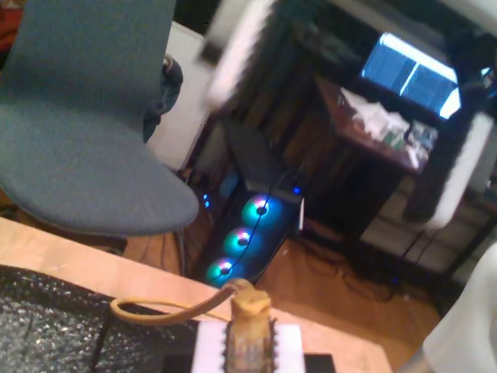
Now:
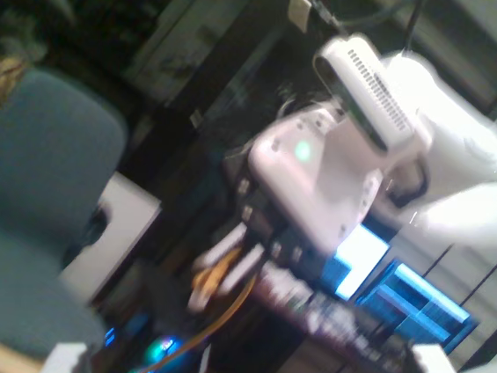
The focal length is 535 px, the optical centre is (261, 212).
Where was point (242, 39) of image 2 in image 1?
out of view
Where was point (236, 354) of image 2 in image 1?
[334, 200]
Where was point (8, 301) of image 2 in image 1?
[96, 181]
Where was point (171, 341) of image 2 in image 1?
[266, 198]
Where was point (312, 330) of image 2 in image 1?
[413, 166]
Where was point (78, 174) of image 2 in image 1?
[135, 36]
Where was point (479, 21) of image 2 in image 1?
out of view
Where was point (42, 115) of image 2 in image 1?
out of view
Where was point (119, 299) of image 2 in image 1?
[208, 162]
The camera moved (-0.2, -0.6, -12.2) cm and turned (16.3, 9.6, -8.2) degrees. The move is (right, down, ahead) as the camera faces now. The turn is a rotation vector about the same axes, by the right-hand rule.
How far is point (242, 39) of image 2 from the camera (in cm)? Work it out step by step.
Match in image 1: out of view, so can't triangulate
Depth by eye ~ 263.1 cm
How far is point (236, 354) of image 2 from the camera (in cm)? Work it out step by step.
Match in image 1: (334, 200)
Lens distortion: small
Without the rotation = (334, 200) rotated by (-16.3, -9.6, 8.2) degrees = (234, 359)
Parallax in y = 359 - 354 = 5 px, too small to triangulate
Depth by eye ~ 255.6 cm
